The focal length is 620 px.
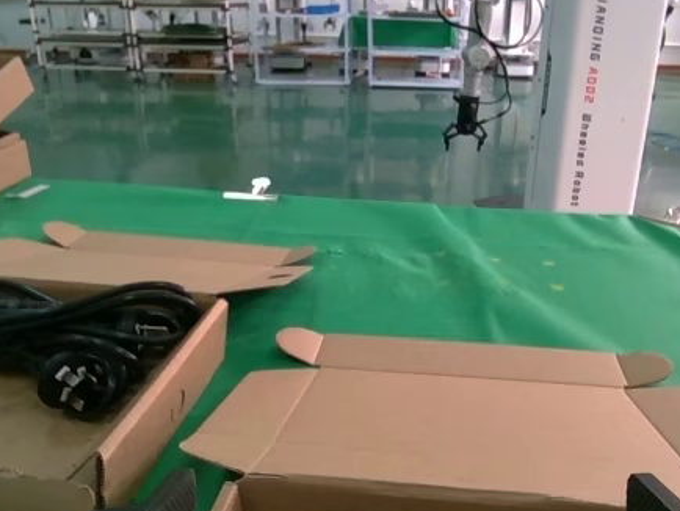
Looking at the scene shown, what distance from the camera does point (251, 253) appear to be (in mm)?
666

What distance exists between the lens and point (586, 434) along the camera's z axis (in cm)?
36.4

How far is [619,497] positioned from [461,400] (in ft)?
0.447

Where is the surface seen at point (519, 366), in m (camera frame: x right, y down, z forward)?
(0.136, 0.084, 0.457)

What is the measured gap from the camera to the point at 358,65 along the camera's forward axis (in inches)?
207.57

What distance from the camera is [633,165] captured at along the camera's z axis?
149.5cm

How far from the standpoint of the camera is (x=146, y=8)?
5515mm

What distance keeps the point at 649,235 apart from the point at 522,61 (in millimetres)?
4597

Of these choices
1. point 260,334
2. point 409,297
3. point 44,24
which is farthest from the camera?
point 44,24

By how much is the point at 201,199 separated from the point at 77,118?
3.997 metres

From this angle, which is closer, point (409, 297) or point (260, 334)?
point (260, 334)

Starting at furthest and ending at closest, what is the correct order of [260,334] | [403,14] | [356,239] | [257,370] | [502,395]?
1. [403,14]
2. [356,239]
3. [260,334]
4. [257,370]
5. [502,395]

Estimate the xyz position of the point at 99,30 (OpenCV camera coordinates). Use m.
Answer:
(-2.173, -2.042, 5.668)

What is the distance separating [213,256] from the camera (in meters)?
0.663

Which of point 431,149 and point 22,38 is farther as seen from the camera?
point 22,38

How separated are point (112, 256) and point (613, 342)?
0.485m

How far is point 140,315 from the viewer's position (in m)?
0.455

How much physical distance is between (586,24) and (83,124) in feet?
11.927

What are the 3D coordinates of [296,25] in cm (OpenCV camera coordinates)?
(-37.5, -202.0, 537.8)

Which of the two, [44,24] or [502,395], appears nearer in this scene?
[502,395]

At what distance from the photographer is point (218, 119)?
14.057 ft

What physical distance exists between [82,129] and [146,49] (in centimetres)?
179.9

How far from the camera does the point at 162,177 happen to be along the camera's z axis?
322.7 centimetres
